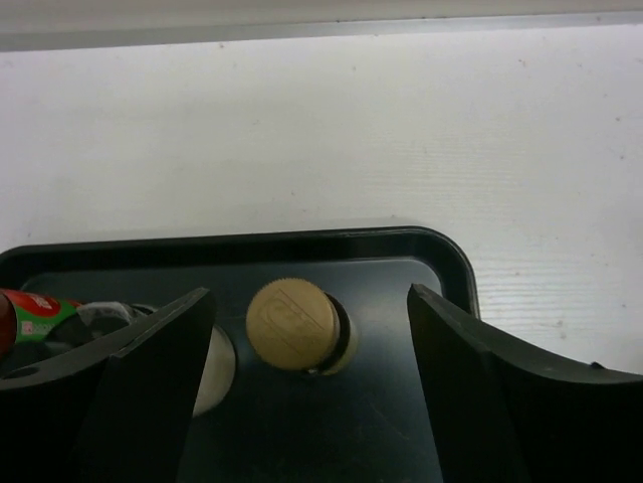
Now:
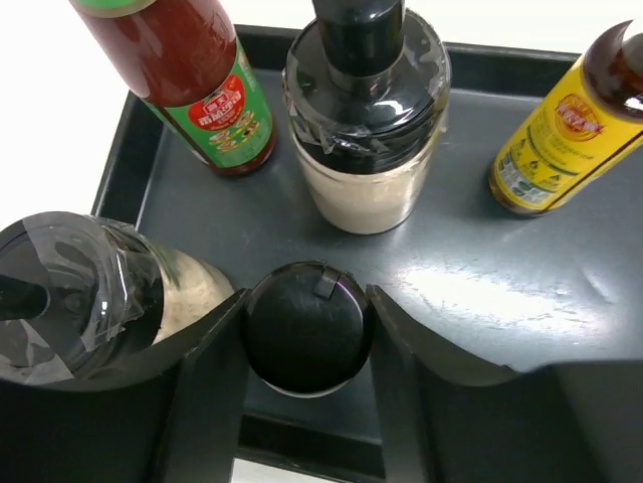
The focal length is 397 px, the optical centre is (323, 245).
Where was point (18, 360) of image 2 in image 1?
out of view
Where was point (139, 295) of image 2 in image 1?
moved
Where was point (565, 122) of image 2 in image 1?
hidden
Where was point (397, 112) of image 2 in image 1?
hidden
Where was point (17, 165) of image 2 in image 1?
out of view
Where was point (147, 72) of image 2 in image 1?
out of view
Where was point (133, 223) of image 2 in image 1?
out of view
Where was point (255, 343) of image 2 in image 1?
moved
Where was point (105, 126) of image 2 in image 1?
out of view
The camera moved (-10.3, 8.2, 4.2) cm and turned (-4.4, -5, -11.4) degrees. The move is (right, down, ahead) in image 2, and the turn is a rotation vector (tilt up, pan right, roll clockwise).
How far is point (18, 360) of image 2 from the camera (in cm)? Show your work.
In image 1: out of view, so can't triangulate
Depth ≈ 12.0 cm
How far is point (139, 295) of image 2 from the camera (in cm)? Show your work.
In image 1: it moved, so can't triangulate
Depth ≈ 13.0 cm
